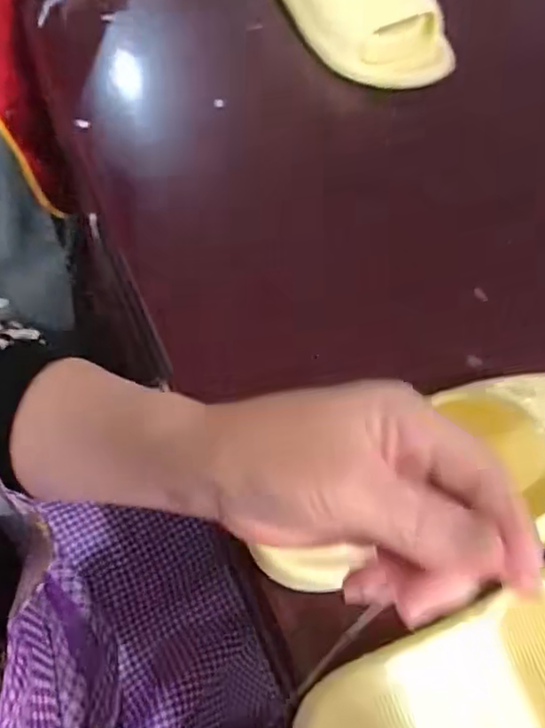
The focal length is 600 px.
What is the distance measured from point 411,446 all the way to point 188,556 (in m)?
0.43

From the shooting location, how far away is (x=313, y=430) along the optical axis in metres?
0.22

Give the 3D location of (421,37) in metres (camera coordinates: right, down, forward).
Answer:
(0.124, -0.279, 0.555)

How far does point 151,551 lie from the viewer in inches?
22.55

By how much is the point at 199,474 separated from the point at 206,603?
0.41m

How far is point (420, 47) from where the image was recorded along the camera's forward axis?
1.827 feet

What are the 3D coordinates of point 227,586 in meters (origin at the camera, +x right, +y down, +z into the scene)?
(-0.049, 0.229, 0.602)

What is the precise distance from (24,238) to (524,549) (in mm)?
803

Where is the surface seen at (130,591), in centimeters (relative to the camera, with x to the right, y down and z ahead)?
(-13.7, 21.7, 55.1)

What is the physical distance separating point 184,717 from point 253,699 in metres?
0.07

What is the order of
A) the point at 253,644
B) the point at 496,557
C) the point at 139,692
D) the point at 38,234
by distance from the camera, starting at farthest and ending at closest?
1. the point at 38,234
2. the point at 253,644
3. the point at 139,692
4. the point at 496,557

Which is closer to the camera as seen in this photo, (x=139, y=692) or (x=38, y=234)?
(x=139, y=692)

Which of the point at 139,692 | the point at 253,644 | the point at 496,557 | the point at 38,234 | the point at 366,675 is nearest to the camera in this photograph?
the point at 496,557

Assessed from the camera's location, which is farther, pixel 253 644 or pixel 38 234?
pixel 38 234

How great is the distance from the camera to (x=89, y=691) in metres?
0.43

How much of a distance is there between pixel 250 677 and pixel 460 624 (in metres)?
0.32

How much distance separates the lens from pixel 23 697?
25.3 cm

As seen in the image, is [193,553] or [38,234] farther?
[38,234]

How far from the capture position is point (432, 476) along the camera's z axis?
21.7cm

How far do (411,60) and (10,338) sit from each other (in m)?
0.43

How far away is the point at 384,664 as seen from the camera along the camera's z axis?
31.0 centimetres

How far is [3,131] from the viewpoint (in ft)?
2.20

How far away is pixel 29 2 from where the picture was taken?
606 millimetres
